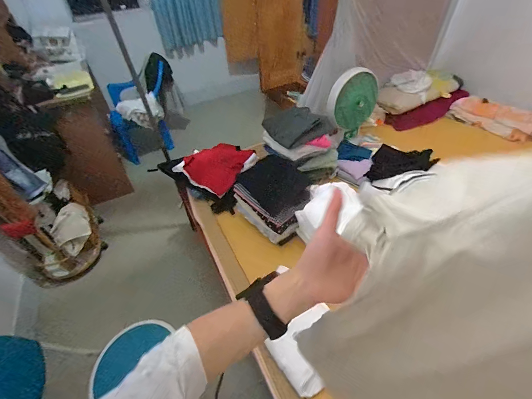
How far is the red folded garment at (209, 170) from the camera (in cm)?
144.1
